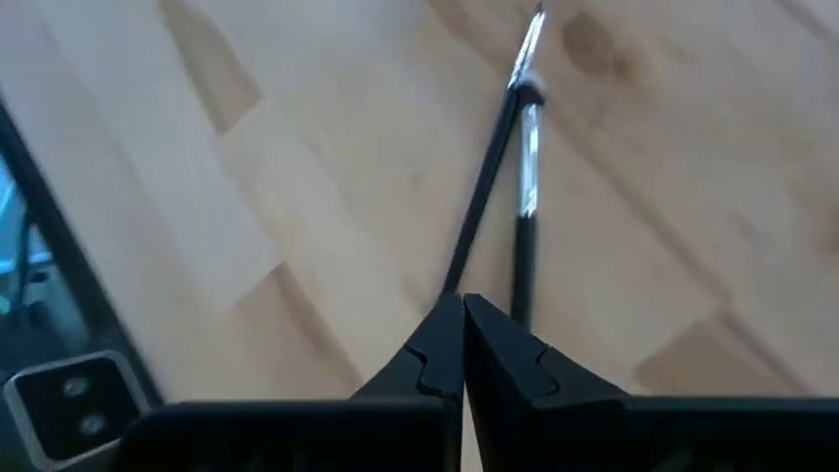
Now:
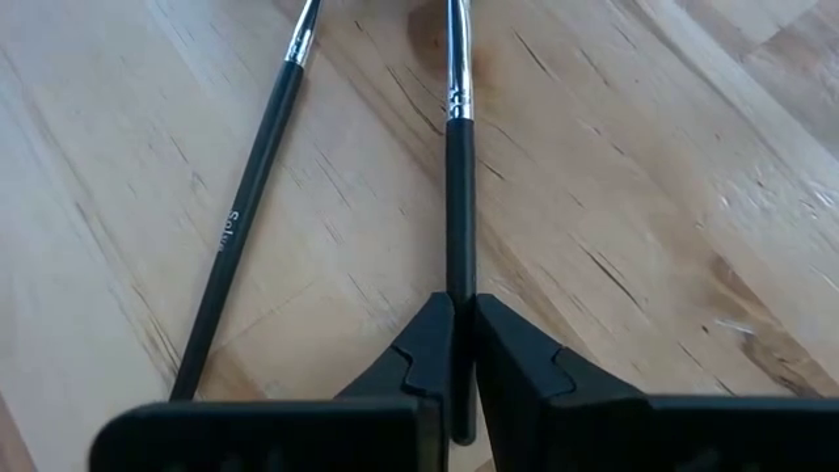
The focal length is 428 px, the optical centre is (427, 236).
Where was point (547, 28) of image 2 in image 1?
[685, 28]
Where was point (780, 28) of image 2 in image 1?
out of view
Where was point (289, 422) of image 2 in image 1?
on the gripper
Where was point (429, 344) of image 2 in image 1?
on the gripper
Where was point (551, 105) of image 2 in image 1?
[688, 94]
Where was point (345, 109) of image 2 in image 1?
[525, 111]
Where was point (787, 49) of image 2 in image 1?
out of view
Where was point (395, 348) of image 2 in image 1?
on the gripper
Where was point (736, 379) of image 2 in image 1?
out of view
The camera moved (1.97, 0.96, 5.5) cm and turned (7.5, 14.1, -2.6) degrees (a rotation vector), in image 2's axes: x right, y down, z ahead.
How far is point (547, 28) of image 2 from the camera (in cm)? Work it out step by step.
Same point in image 1: (685, 28)
Lens distortion: small
Without the rotation = (685, 28) rotated by (-7.5, -14.1, 2.6) degrees = (556, 119)
Shift in y = 119 − 28 = 91 px
Pixels from centre = 119 − 236 = -117 px
Depth = (focal length × move down − pixels from centre × move ahead) / shift = (428 × 0.96 − (-117) × 5.5) / 91 = (410.88 − (-643.5)) / 91 = 1054.38 / 91 = 11.6 cm
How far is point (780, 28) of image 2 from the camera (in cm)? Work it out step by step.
Same point in image 1: out of view, so can't triangulate
Depth by eye ≈ 11.5 cm
